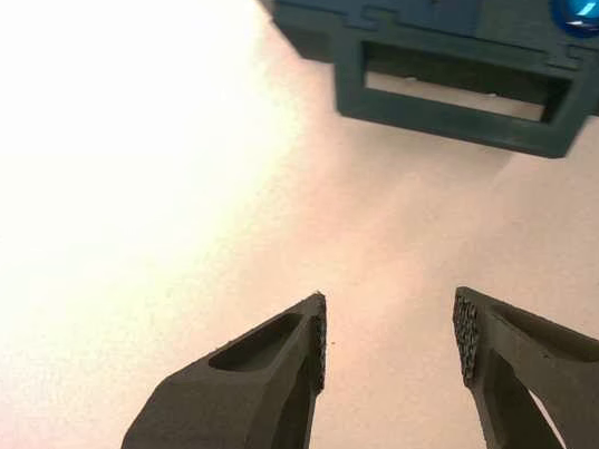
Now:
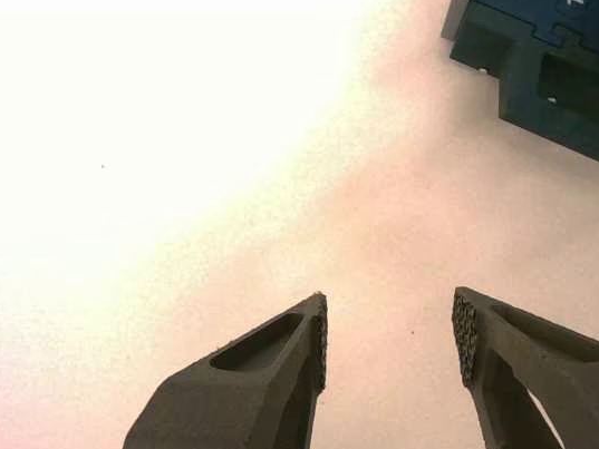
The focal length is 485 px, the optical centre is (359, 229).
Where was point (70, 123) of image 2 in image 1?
out of view
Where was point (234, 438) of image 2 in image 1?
on the gripper
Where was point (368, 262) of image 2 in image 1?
[272, 281]
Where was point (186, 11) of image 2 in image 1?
[36, 67]
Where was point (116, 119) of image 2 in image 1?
out of view
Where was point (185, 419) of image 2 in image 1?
on the gripper
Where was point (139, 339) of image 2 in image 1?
[71, 401]
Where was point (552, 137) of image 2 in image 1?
[395, 125]
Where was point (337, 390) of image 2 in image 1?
hidden
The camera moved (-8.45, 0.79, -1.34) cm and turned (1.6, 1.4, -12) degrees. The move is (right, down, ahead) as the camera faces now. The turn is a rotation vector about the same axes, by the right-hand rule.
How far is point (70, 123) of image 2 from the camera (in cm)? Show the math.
In image 1: out of view, so can't triangulate
Estimated depth ≈ 36.6 cm
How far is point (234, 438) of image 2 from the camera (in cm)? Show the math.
In image 1: it moves with the camera, so can't triangulate
Estimated depth ≈ 7.0 cm
